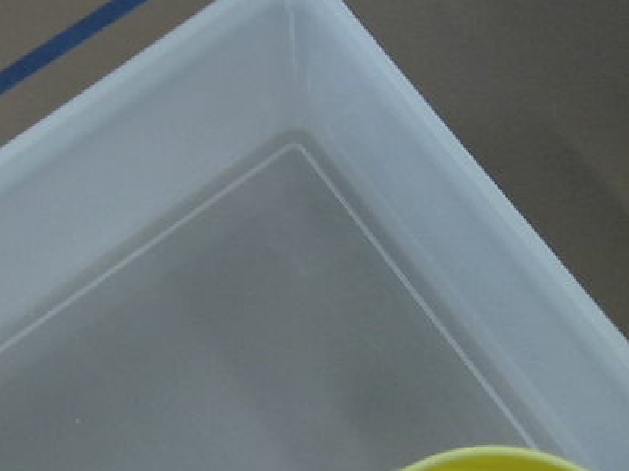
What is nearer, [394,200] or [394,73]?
[394,73]

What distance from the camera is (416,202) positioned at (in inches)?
9.91

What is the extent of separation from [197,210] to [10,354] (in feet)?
0.305

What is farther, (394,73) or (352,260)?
(352,260)

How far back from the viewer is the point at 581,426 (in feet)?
0.816

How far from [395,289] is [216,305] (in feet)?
0.228

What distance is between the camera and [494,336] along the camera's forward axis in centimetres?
27.4

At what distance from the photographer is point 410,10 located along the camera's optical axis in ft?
1.056

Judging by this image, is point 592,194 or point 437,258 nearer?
point 437,258

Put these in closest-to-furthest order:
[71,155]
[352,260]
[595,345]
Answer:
1. [595,345]
2. [71,155]
3. [352,260]

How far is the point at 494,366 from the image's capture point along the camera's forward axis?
282 millimetres

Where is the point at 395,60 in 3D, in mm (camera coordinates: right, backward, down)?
(34, -317, -73)

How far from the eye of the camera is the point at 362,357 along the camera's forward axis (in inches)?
11.29

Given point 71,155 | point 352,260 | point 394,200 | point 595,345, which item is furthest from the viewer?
point 352,260

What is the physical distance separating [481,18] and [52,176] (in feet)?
0.631

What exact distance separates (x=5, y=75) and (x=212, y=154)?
10.9 centimetres

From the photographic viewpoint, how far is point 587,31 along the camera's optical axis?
0.318 m

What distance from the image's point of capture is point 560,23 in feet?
1.046

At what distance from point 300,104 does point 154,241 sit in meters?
0.080

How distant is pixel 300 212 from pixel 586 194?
11.1 centimetres

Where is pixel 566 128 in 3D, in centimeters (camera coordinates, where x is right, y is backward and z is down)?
(10.0, -30.8, -4.3)

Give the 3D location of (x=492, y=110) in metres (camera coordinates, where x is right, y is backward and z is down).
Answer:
(0.072, -0.310, -0.051)

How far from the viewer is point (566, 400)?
24.5cm
